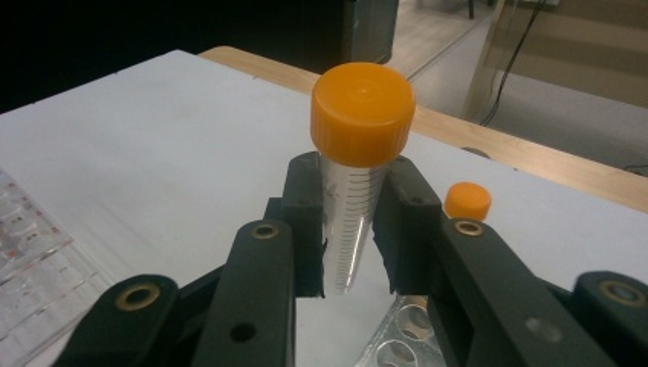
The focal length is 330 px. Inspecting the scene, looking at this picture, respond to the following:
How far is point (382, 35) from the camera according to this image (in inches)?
75.90

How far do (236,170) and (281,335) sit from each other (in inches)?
13.42

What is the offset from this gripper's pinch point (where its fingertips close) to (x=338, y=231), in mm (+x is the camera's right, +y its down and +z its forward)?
(-5, 7, -21)

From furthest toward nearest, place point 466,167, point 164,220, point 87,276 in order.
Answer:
point 466,167, point 164,220, point 87,276

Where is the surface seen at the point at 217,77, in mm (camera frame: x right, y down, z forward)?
(-173, -173, 542)

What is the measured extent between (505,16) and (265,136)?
130.0 centimetres

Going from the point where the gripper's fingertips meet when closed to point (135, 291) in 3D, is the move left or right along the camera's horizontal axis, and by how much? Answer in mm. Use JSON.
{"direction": "left", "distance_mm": 41}

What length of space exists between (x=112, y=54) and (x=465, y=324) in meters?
1.036

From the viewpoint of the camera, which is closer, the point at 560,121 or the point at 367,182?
the point at 367,182

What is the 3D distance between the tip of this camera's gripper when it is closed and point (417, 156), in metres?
0.300

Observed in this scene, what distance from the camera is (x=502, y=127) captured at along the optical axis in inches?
67.36

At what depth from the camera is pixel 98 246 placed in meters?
0.294

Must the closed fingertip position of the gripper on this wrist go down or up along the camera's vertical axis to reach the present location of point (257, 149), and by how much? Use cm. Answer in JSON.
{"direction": "up", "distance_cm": 4.8}

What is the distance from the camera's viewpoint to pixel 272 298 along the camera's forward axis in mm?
52

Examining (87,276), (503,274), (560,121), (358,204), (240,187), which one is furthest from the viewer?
(560,121)

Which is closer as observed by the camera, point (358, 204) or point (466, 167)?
point (358, 204)

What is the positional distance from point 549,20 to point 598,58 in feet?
0.715

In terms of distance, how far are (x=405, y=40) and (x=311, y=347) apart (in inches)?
109.50

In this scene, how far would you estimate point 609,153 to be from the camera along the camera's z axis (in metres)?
1.570

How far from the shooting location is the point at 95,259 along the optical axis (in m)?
0.285

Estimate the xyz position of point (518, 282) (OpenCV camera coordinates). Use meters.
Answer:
(0.033, 0.017, 0.056)

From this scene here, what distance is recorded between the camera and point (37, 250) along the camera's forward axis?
0.676 feet

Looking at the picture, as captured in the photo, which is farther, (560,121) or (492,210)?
(560,121)

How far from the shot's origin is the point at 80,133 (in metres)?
0.421

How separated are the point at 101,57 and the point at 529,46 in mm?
1448

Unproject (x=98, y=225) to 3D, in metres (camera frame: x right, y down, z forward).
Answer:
(-0.213, 0.040, 0.312)

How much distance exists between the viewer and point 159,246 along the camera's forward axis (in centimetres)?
29.5
